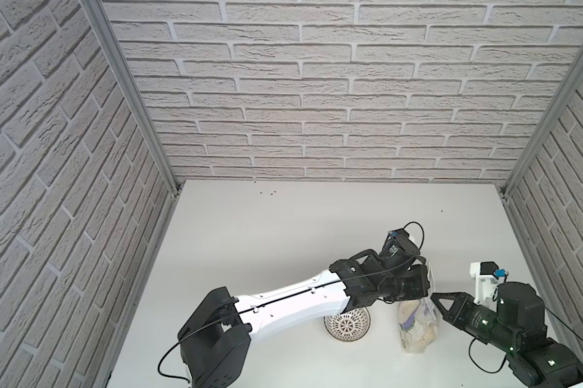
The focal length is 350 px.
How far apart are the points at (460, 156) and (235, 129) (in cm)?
73.0
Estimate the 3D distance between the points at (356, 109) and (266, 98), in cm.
26.1
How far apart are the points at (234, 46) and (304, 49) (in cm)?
17.5
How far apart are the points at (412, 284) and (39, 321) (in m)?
0.723
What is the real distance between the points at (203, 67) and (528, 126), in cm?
96.1
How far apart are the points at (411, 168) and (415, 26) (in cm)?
45.9
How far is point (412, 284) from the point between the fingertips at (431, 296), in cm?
10.5
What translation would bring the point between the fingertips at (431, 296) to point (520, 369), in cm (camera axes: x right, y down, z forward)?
6.8, 6.4, -22.2
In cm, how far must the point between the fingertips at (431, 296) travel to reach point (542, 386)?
27.1
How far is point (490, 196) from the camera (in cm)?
123.0
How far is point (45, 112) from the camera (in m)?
0.678
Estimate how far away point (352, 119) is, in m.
1.053
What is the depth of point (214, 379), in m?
0.461
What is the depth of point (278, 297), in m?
0.512
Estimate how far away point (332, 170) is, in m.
1.214
